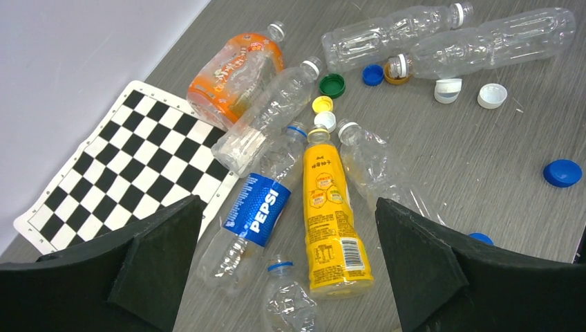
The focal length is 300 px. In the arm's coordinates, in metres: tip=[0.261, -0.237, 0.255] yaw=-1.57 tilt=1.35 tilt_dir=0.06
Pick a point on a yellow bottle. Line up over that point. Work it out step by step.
Yellow bottle: pixel (341, 277)
Going straight down, the gripper lands at: (335, 259)
Gap right in the picture ≈ 0.004 m
Gap up in the picture ≈ -0.016 m
Picture right, in the arm's axes = (cos(yaw), sin(yaw)) = (cos(-1.57), sin(-1.57)) = (0.001, -1.000)
Picture up, in the arm's axes = (-sin(yaw), cos(yaw)) = (1.000, 0.001)
Move = gap right * picture right + gap up * picture up = 0.004 * (0.001, -1.000) + (-0.016) * (1.000, 0.001) = (-0.016, -0.004) m
Target = tip + move = (0.261, -0.237) + (-0.016, -0.004) = (0.245, -0.241) m
Distance to move = sqrt((-0.016)^2 + (-0.004)^2) = 0.016 m
Lined up to begin with (within 0.02 m)? 0.016 < 0.02, so yes
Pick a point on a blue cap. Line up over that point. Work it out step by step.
Blue cap: pixel (562, 172)
Going straight down, the gripper lands at: (335, 259)
Gap right in the picture ≈ 0.249 m
Gap up in the picture ≈ 0.089 m
Picture right, in the arm's axes = (cos(yaw), sin(yaw)) = (cos(-1.57), sin(-1.57)) = (0.001, -1.000)
Picture up, in the arm's axes = (-sin(yaw), cos(yaw)) = (1.000, 0.001)
Move = gap right * picture right + gap up * picture up = 0.249 * (0.001, -1.000) + 0.089 * (1.000, 0.001) = (0.089, -0.249) m
Target = tip + move = (0.261, -0.237) + (0.089, -0.249) = (0.350, -0.486) m
Distance to move = sqrt(0.089^2 + (-0.249)^2) = 0.264 m
Lined up to begin with (within 0.02 m)? 0.264 >= 0.02, so no
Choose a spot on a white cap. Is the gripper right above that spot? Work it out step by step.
White cap: pixel (493, 91)
Going straight down, the gripper lands at: (335, 259)
Gap right in the picture ≈ 0.212 m
Gap up in the picture ≈ 0.207 m
Picture right, in the arm's axes = (cos(yaw), sin(yaw)) = (cos(-1.57), sin(-1.57)) = (0.001, -1.000)
Picture up, in the arm's axes = (-sin(yaw), cos(yaw)) = (1.000, 0.001)
Move = gap right * picture right + gap up * picture up = 0.212 * (0.001, -1.000) + 0.207 * (1.000, 0.001) = (0.207, -0.212) m
Target = tip + move = (0.261, -0.237) + (0.207, -0.212) = (0.468, -0.449) m
Distance to move = sqrt(0.207^2 + (-0.212)^2) = 0.296 m
Lined up (within 0.02 m)? 0.296 >= 0.02, so no
